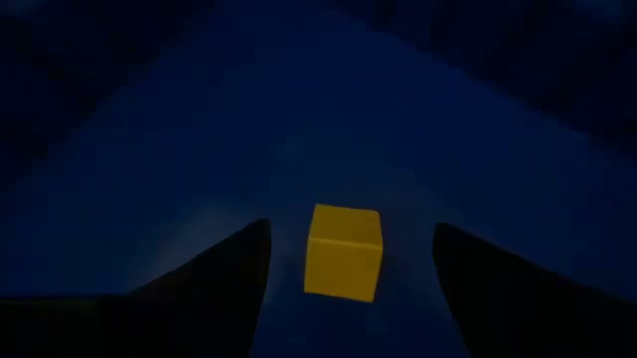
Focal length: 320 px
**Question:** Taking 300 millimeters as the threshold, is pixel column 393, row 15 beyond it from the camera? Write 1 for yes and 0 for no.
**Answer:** 0

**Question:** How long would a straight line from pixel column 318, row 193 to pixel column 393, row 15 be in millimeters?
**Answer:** 112

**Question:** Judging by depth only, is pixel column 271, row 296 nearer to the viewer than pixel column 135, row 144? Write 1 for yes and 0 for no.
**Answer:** 1

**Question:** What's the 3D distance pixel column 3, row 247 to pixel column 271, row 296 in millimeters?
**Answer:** 124

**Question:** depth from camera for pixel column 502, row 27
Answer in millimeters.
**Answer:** 152

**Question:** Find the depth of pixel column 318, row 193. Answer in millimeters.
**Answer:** 156

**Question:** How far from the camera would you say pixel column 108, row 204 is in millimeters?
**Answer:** 152

